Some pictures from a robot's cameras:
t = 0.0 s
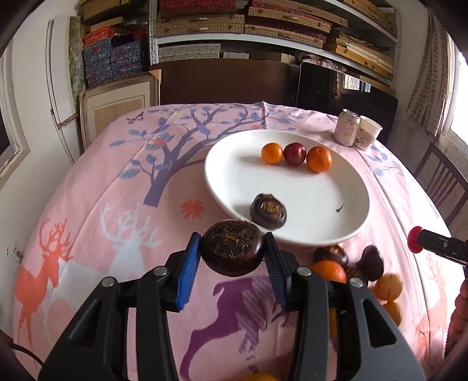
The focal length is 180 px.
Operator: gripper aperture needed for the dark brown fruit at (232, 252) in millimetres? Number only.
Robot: 39
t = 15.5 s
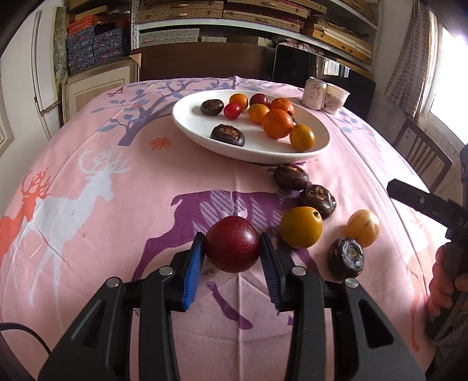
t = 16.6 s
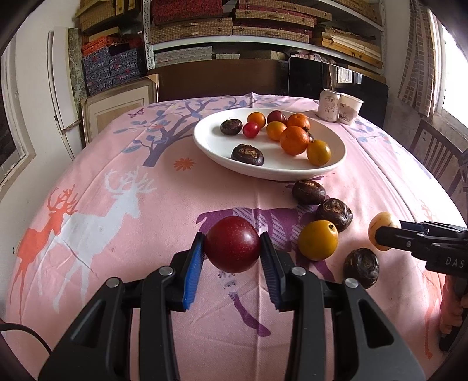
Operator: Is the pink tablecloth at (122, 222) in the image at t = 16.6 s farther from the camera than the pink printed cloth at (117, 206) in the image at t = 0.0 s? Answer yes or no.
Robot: no
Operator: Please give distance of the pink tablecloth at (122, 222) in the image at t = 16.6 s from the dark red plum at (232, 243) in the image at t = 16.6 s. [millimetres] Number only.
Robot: 148
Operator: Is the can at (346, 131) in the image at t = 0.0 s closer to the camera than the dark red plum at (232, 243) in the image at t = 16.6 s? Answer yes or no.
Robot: no
